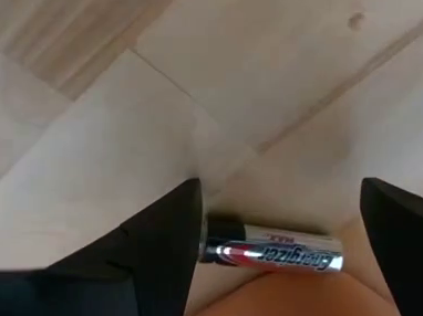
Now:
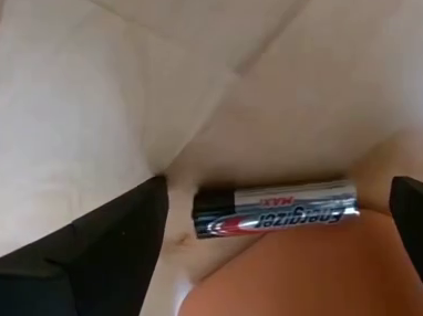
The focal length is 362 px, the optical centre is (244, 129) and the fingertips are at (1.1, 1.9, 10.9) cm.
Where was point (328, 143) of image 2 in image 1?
[318, 206]
